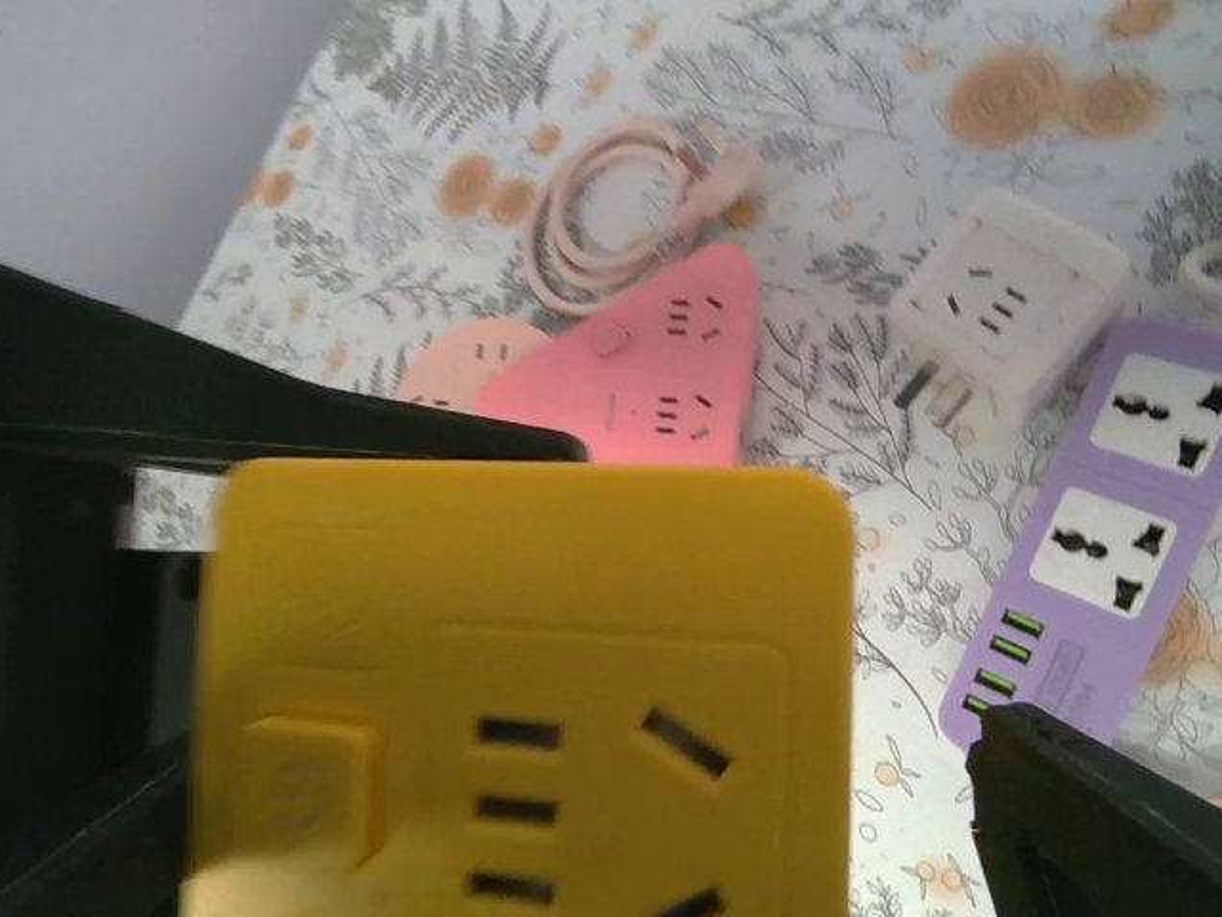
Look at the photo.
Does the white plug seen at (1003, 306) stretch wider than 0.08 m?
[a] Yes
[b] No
b
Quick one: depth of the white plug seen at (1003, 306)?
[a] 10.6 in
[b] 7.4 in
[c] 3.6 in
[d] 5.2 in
a
